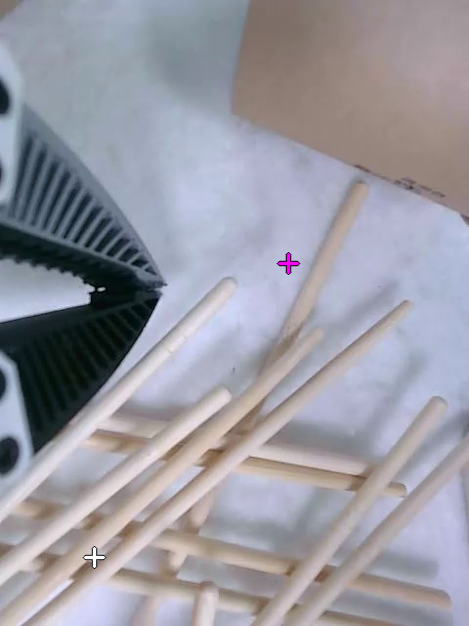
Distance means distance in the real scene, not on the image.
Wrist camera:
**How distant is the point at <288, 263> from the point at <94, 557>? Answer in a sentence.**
In the real scene, the point at <94, 557> and the point at <288, 263> are separated by 4.3 inches, point to point.

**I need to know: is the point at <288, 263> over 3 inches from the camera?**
yep

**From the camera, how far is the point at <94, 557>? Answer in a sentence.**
Relative to the camera, the point at <94, 557> sits at a depth of 5.2 inches.

